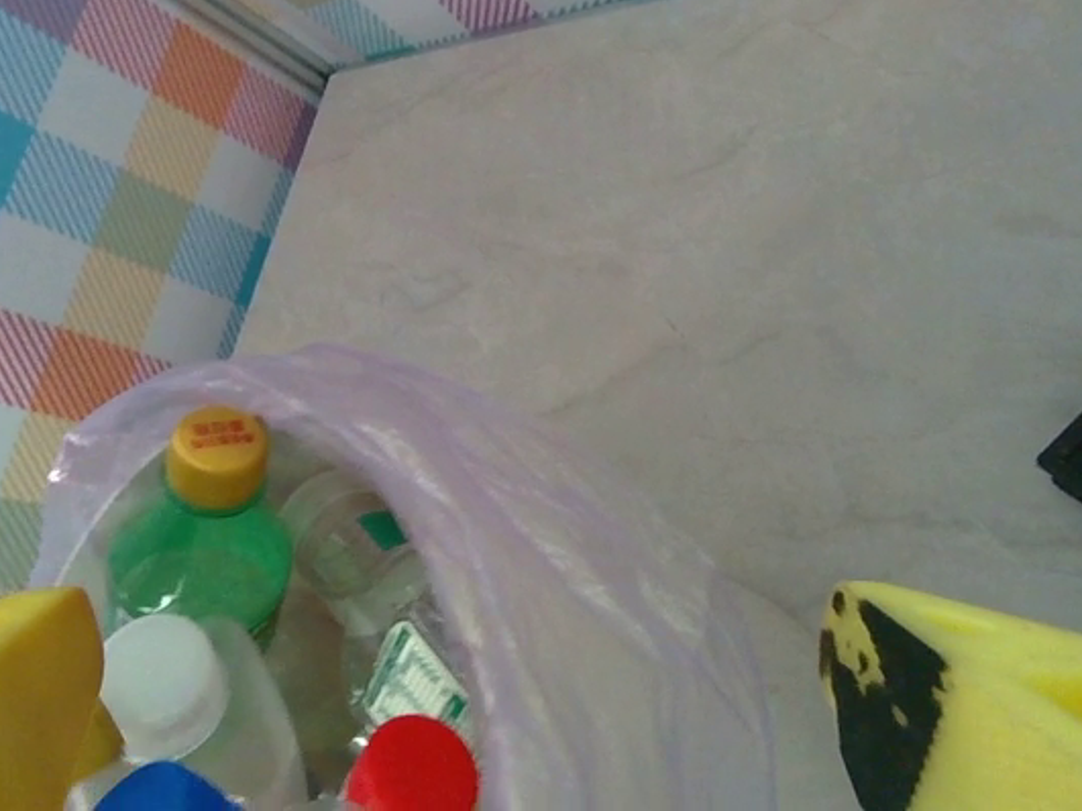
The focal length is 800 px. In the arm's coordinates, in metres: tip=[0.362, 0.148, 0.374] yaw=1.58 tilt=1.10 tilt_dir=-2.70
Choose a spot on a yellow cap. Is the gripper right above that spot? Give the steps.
Yellow cap: at (217, 459)
Going straight down, the gripper lands at: (997, 706)
Offset right in the image ≈ -0.137 m
Offset up in the image ≈ 0.064 m
Image right, in the arm's axes = (cos(yaw), sin(yaw)) = (cos(1.58), sin(1.58)) = (-0.009, 1.000)
Image up, in the arm's axes = (-sin(yaw), cos(yaw)) = (-1.000, -0.009)
Move = offset right × image right + offset up × image up = -0.137 × (-0.009, 1.000) + 0.064 × (-1.000, -0.009) = (-0.063, -0.138) m
New position = tip + move = (0.362, 0.148) + (-0.063, -0.138) = (0.299, 0.010) m
Distance to move = √((-0.063)² + (-0.138)²) = 0.152 m
Lined up (within 0.02 m)? 0.152 ≥ 0.02, so no
